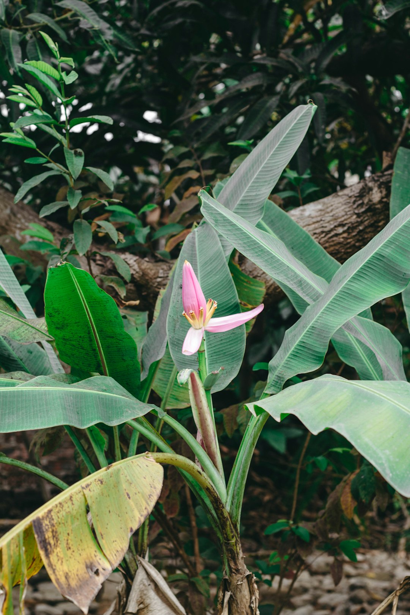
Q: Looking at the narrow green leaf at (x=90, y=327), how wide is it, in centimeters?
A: roughly 11.7 cm
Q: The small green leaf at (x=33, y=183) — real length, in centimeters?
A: roughly 10.0 cm
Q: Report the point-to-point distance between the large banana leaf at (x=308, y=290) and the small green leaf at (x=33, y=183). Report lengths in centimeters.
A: roughly 57.7 cm
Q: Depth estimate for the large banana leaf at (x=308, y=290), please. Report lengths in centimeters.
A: roughly 108.8 cm
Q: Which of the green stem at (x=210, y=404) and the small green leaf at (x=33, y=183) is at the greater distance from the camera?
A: the small green leaf
